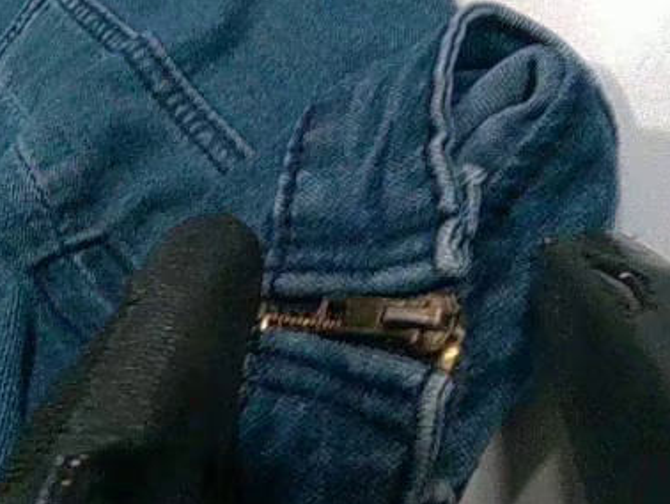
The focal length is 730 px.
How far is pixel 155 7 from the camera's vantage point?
0.581 feet

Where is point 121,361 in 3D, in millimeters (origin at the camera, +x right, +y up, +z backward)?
(-20, -10, -68)

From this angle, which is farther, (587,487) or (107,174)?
(107,174)

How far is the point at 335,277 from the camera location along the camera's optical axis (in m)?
0.107

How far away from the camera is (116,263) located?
13.7 cm

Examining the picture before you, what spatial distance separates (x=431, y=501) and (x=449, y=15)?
0.294ft

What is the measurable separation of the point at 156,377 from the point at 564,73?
77mm

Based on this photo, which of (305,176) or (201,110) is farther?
(201,110)

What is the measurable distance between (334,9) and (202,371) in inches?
4.24

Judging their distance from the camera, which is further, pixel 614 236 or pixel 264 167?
pixel 264 167

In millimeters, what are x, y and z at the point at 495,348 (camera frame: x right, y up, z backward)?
(22, -13, -102)

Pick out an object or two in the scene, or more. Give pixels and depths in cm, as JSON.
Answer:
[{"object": "brass zipper", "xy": [367, 318], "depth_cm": 10.1}]

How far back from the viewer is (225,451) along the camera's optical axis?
82 mm

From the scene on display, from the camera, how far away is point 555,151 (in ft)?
0.352

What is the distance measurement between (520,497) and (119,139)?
0.105 meters

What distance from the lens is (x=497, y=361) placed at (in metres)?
0.101

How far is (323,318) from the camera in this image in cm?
10.5

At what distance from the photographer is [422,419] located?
0.299 ft
